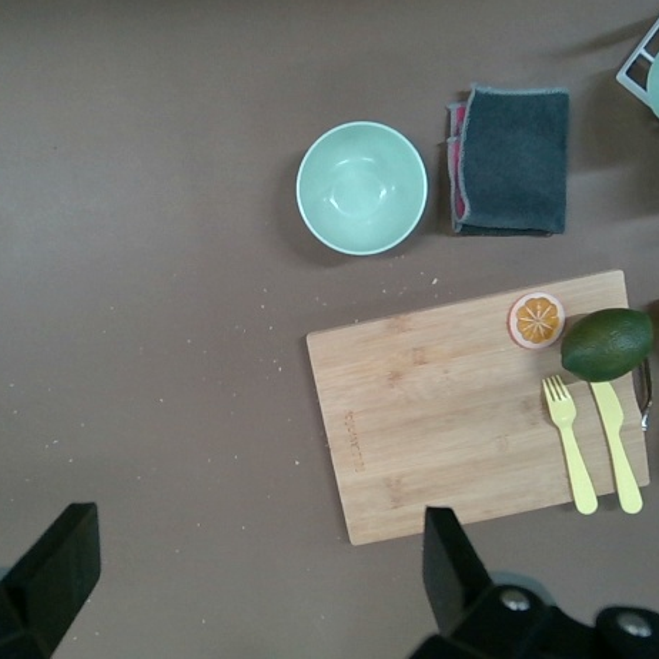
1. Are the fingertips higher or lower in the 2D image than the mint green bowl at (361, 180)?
Lower.
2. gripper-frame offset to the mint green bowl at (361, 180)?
7.2 cm right; 15.1 cm up; 39.8 cm forward.
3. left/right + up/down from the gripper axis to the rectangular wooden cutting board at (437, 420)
15.5 cm right; 9.4 cm down.
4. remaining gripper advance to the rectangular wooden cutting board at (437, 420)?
40.4 cm.
